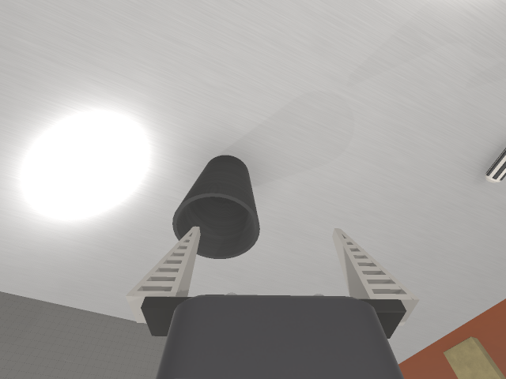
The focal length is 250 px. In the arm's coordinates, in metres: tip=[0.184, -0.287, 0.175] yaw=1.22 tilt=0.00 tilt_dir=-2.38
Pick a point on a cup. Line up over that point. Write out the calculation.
Cup: at (220, 214)
Where the gripper would land: (262, 155)
Offset right in the image ≈ -0.039 m
Offset up in the image ≈ -0.047 m
Image right, in the arm's axes = (cos(yaw), sin(yaw)) = (cos(1.22), sin(1.22)) = (0.344, 0.939)
Image up, in the arm's axes = (-sin(yaw), cos(yaw)) = (-0.939, 0.344)
Move = offset right × image right + offset up × image up = -0.039 × (0.344, 0.939) + (-0.047) × (-0.939, 0.344) = (0.031, -0.053) m
Goal = tip + move = (0.184, -0.287) + (0.031, -0.053) = (0.215, -0.340) m
Distance to move = √(0.031² + (-0.053)²) = 0.061 m
Lined up already (within 0.02 m)? 0.061 ≥ 0.02, so no
